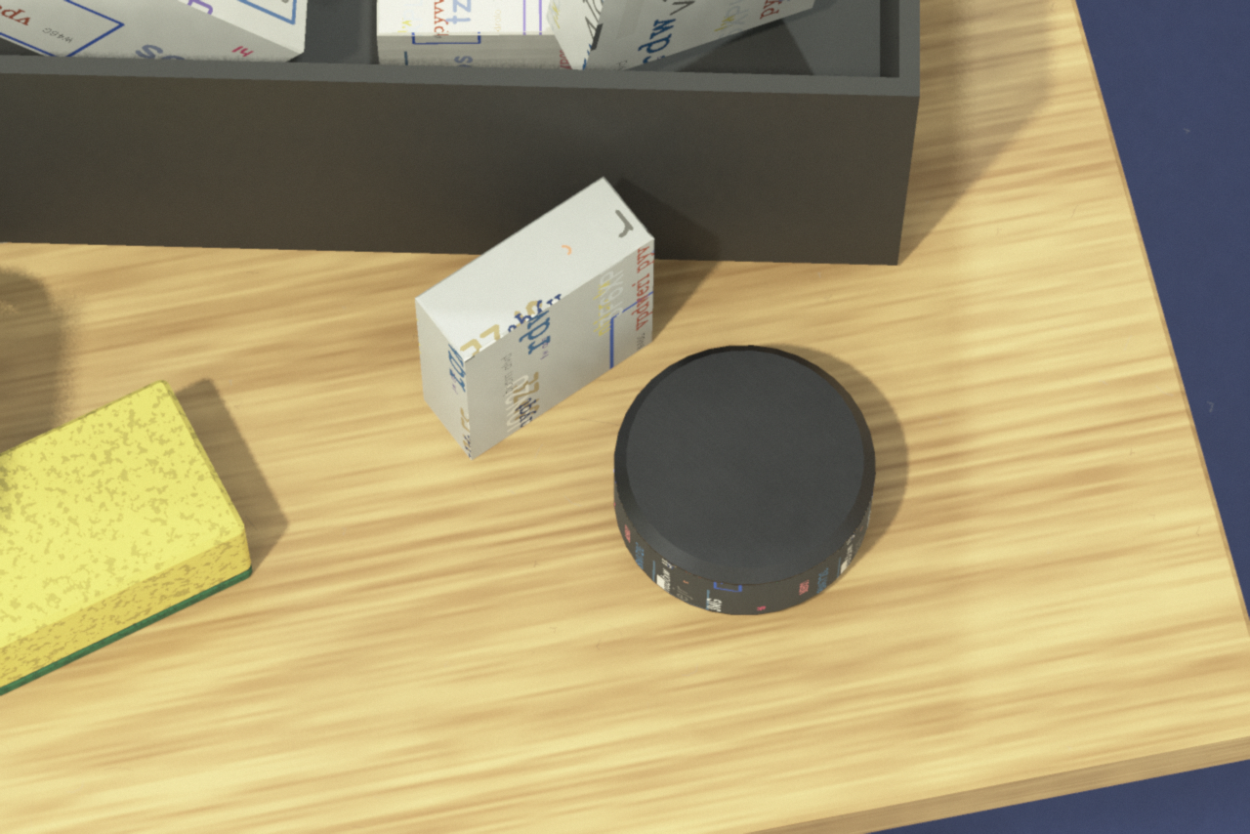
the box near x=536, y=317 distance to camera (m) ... 1.44
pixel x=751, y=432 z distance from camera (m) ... 1.47
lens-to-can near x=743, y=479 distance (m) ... 1.46
